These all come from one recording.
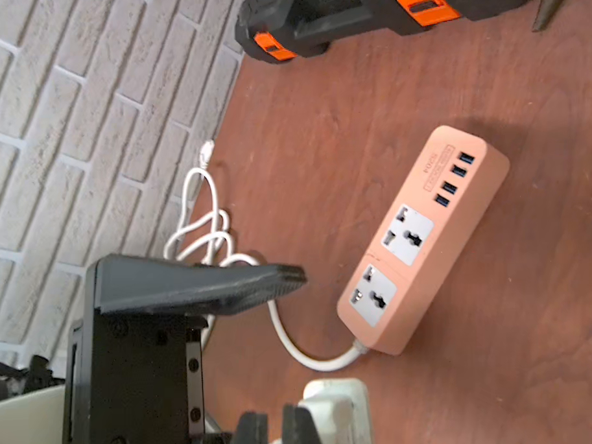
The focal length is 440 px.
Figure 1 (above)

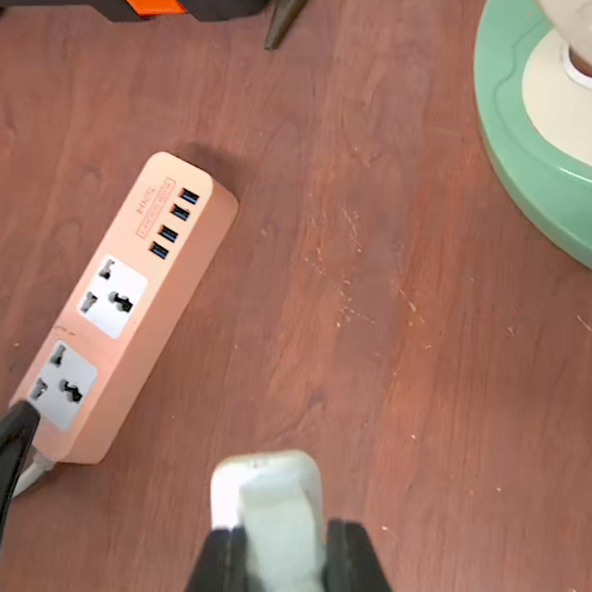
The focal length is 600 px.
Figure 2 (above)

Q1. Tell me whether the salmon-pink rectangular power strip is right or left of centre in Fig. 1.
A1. Right

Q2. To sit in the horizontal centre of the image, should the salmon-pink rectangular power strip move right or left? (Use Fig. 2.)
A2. Right

